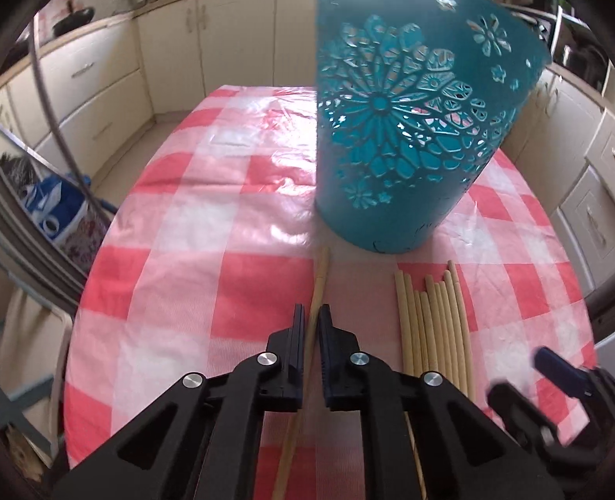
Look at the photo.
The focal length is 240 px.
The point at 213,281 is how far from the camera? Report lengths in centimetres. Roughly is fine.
approx. 13 centimeters
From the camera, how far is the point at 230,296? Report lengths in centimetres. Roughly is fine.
approx. 13 centimeters
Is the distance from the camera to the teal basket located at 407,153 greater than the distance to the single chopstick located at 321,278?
no
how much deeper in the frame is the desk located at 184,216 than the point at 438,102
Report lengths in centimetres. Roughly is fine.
approx. 9 centimeters
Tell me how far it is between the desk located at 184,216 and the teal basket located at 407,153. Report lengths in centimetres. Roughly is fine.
approx. 15 centimeters
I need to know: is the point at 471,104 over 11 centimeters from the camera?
no
